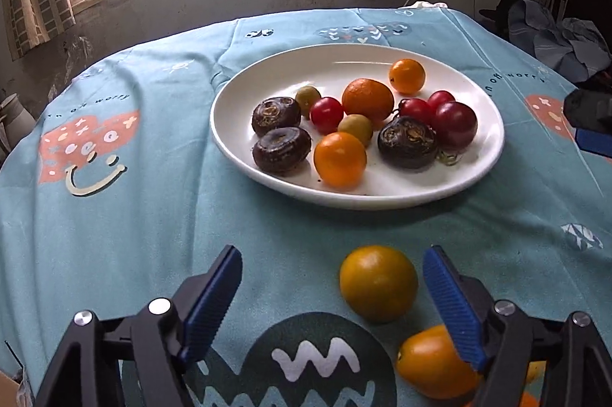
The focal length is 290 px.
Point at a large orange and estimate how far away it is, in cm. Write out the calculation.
Pixel: (369, 98)
Edge pixels: (343, 91), (393, 108)
Size in the image = √((393 - 343)² + (108 - 91)²) = 53 px
Real size ≈ 4.3 cm
Distance from the camera = focal length · real size / size in the image = 290 · 4.3 / 53 = 23.5 cm
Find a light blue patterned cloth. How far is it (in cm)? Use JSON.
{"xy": [303, 400], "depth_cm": 10.8}
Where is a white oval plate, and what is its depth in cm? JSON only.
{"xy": [324, 66], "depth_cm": 32.3}
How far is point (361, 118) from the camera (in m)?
0.221
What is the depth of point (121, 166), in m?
0.218
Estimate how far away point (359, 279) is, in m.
0.131
